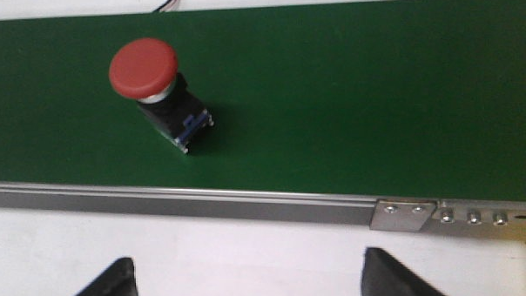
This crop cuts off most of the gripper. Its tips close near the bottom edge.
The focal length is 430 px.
The gripper needs to line up with the aluminium rail at column 230, row 204; what side-to-side move does that take?
left 0.6 inches
side-to-side offset of the red button at column 157, row 87 from fingertips
left 1.9 inches
Along the gripper frame's vertical axis, how far is the red button at column 157, row 87 from where the gripper points?
up 1.3 inches
How deep is the aluminium rail at column 230, row 204 relative to the fingertips, in the gripper's pointing direction?
6.6 inches
How far ahead, along the approach direction, is the red button at column 157, row 87 from the gripper fingers?
4.6 inches
